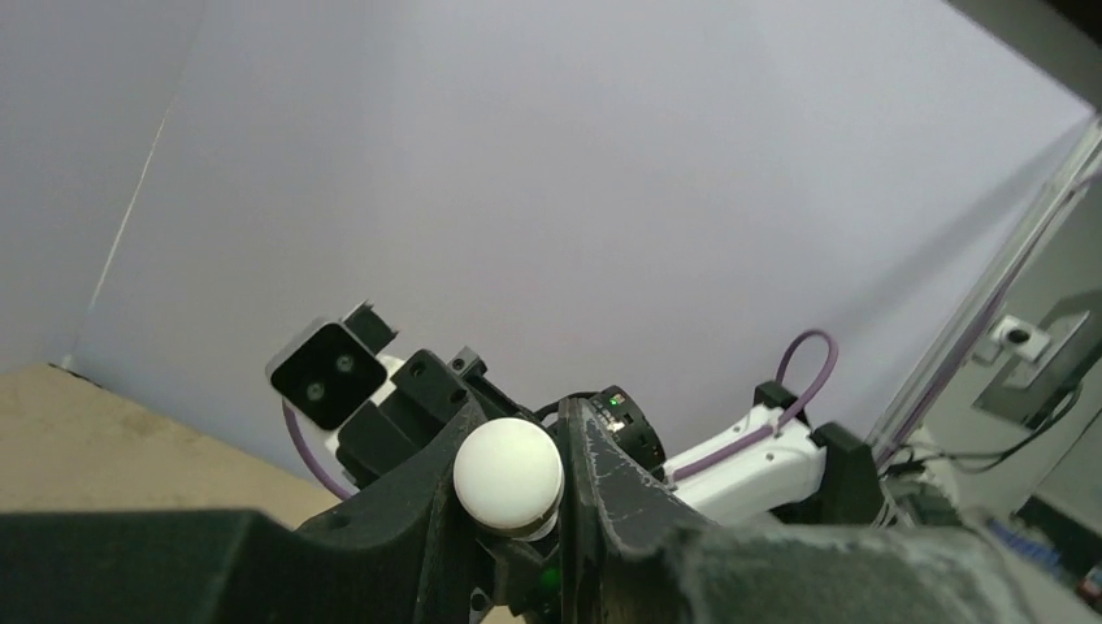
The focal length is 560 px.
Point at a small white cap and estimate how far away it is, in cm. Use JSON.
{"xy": [507, 475], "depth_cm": 9.2}
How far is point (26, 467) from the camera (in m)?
0.55
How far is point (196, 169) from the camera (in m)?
0.70
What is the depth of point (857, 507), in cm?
43.9
